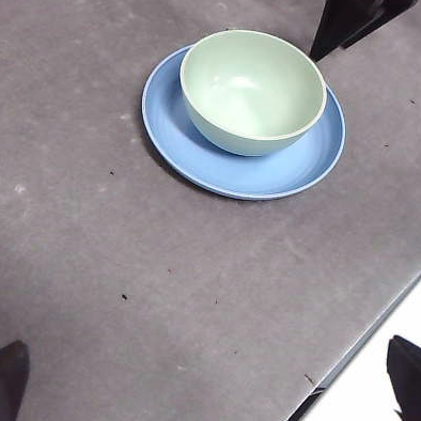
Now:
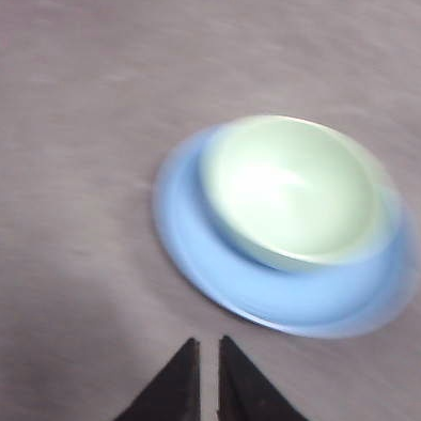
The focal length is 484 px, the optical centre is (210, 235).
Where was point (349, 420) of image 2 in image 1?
[235, 358]
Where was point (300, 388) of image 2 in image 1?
[190, 342]
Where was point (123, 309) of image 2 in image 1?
[14, 312]
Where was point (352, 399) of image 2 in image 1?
[235, 339]
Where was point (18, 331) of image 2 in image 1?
out of view
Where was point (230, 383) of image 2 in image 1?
on the gripper
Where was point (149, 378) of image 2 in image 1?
[51, 369]
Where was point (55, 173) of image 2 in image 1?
out of view
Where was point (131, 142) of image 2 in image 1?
out of view
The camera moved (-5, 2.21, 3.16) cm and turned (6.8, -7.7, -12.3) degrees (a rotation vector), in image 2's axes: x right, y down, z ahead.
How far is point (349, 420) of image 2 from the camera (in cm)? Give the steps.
Match in image 1: (235, 358)
Lens distortion: small
With the camera's turn undone = (235, 358) rotated by (-6.8, 7.7, 12.3) degrees = (268, 433)
Shift in x = 268 − 349 = -81 px
Pixels from centre = 268 − 210 = 58 px
Depth = (focal length × move right − pixels from centre × move ahead) ÷ shift = (484 × (-5) − 58 × 3.16) ÷ (-81) = (-2420 − 183.28) ÷ (-81) = -2603.28 ÷ (-81) = 32.1 cm
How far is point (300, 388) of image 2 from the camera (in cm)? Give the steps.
Match in image 1: (190, 342)
Lens distortion: small
With the camera's turn undone = (190, 342) rotated by (-6.8, 7.7, 12.3) degrees = (226, 404)
Shift in x = 226 − 300 = -74 px
Pixels from centre = 226 − 210 = 16 px
Depth = (focal length × move right − pixels from centre × move ahead) ÷ shift = (484 × (-5) − 16 × 3.16) ÷ (-74) = (-2420 − 50.56) ÷ (-74) = -2470.56 ÷ (-74) = 33.4 cm
